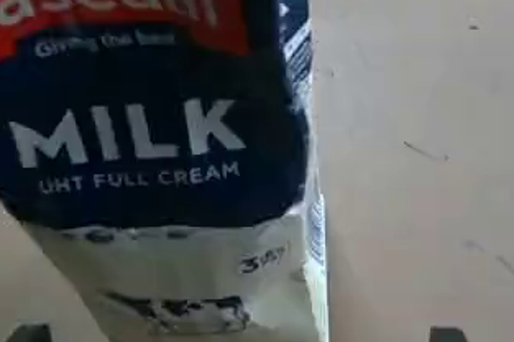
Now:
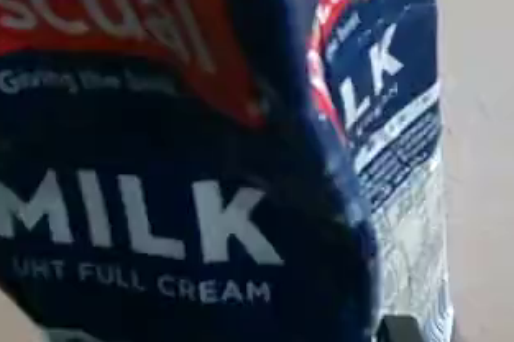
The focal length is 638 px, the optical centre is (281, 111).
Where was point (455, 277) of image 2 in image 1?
[322, 191]
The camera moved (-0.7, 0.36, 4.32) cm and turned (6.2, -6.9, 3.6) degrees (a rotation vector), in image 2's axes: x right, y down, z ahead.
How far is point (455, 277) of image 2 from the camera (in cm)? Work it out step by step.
In image 1: (322, 191)
Lens distortion: small
Without the rotation = (322, 191) rotated by (-6.2, 6.9, -3.6) degrees = (409, 259)
Shift in x = 409 − 455 = -46 px
Pixels from centre = 409 − 281 = 128 px
Depth = (focal length × move right − pixels from centre × move ahead) ÷ shift = (638 × (-0.7) − 128 × 4.32) ÷ (-46) = (-446.6 − 552.96) ÷ (-46) = -999.56 ÷ (-46) = 21.7 cm
